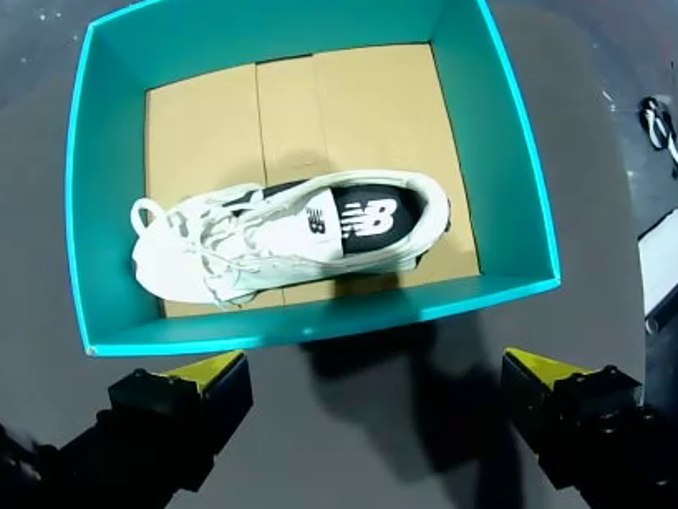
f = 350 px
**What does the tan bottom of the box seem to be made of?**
Cardboard.

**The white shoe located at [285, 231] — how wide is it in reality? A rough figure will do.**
~0.08 m

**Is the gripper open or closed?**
It is open.

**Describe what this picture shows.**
A white lace-up sneaker lies in an open teal box on a dark surface, with two black and yellow gripper fingers at the bottom of the view.

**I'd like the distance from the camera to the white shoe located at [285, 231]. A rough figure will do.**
~0.26 m

